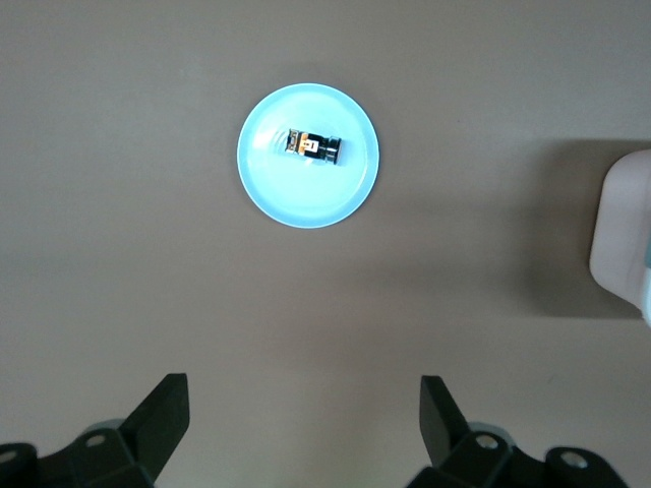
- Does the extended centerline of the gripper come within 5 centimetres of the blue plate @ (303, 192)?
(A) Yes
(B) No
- (B) No
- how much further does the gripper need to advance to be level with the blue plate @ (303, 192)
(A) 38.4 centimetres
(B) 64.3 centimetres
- (A) 38.4 centimetres
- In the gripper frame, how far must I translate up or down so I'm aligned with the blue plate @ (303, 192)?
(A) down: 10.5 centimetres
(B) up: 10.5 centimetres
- (B) up: 10.5 centimetres
